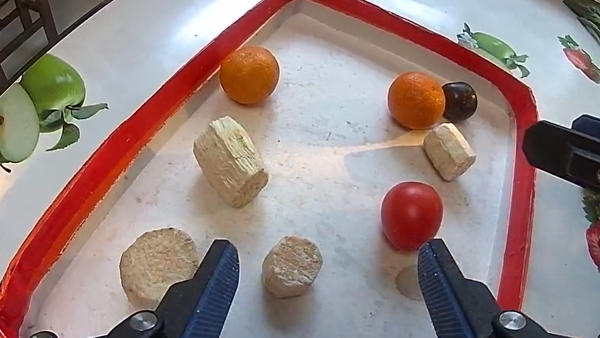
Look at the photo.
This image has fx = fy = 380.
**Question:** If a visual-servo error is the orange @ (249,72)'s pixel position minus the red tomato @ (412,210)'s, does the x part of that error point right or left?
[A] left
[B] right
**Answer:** A

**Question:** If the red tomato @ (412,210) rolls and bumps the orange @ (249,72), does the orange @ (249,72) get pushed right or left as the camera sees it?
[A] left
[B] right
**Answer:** A

